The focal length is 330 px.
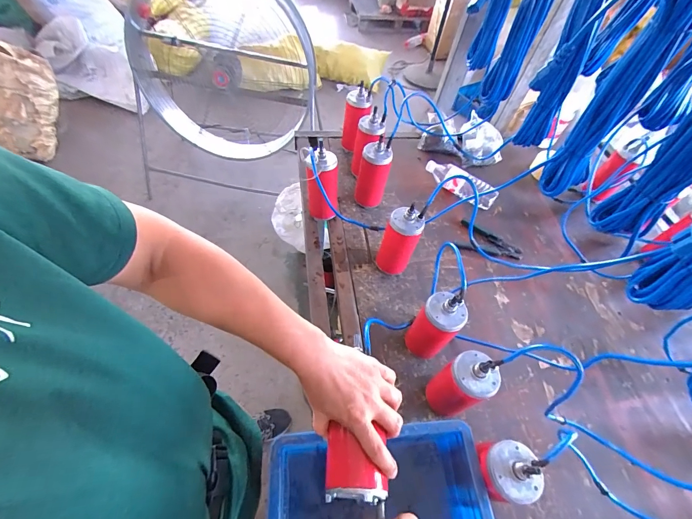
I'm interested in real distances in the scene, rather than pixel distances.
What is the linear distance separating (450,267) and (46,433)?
0.795 meters

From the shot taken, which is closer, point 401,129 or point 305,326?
point 305,326

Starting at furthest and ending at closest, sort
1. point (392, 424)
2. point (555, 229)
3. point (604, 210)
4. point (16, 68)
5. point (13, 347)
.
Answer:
point (16, 68) → point (555, 229) → point (604, 210) → point (392, 424) → point (13, 347)

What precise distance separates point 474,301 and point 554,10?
749 millimetres

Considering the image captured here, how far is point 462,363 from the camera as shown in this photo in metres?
0.523

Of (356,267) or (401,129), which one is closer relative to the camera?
(356,267)

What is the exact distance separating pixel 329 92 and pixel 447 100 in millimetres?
1645

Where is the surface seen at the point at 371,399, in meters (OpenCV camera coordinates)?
(0.031, 0.174, 0.406)

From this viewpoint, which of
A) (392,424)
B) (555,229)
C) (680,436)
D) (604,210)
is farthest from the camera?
(555,229)

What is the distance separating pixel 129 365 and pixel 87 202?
0.153m

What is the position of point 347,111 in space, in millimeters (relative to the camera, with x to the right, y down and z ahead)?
(5, -430, 945)

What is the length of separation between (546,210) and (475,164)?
0.252 meters

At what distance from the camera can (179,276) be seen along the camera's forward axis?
14.81 inches

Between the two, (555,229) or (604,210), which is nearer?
(604,210)

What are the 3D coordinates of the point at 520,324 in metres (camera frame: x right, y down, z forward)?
(0.411, 0.153, 0.767)

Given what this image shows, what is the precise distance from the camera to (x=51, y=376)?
205 millimetres

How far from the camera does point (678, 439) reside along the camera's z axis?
634 millimetres

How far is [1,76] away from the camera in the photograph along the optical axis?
1605 millimetres

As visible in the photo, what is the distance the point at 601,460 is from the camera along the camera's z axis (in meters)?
0.598

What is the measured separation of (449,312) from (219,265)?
38.6 cm

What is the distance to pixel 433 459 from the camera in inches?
20.77

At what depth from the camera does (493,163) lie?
1043 millimetres

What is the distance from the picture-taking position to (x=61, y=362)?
21.5 centimetres
